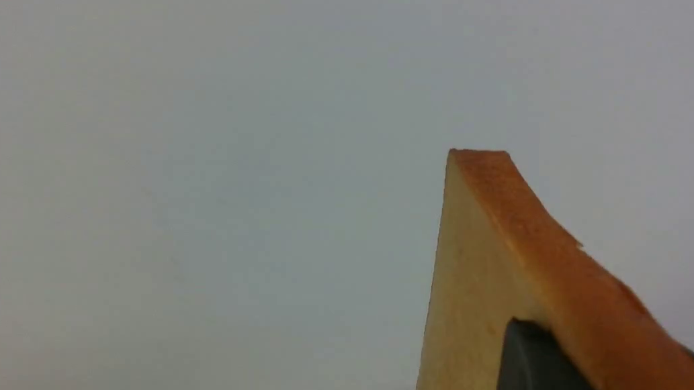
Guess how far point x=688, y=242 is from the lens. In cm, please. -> 82.8
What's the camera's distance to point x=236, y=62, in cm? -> 45.9
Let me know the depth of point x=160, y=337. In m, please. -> 0.543
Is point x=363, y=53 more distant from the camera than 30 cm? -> yes
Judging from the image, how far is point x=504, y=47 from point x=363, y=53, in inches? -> 5.4
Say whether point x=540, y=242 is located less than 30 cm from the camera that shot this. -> yes
